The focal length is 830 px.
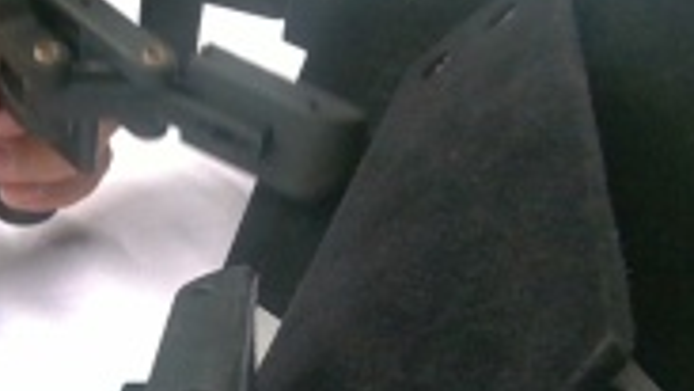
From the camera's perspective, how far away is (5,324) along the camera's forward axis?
0.868 feet

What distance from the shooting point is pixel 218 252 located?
263 mm

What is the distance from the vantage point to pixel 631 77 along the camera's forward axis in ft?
0.51

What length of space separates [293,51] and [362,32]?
0.15m

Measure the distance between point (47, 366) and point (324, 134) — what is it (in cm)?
12.4

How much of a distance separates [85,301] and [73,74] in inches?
4.26

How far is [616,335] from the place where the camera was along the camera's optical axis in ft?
0.23

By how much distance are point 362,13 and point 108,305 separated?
0.12 meters

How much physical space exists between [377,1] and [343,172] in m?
0.05

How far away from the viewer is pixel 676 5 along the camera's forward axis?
15.3 centimetres

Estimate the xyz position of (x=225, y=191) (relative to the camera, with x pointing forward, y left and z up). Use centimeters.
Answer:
(28.9, 4.3, 0.1)

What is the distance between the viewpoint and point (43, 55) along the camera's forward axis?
177 mm

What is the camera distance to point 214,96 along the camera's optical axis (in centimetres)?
17.7

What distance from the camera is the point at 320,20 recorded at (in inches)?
9.55

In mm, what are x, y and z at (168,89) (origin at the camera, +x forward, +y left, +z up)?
(174, 38, 22)

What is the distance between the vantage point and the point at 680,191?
0.15 meters

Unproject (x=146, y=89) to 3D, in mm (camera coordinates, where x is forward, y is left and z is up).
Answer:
(173, 42, 22)

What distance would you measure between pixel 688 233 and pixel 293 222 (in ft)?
0.30
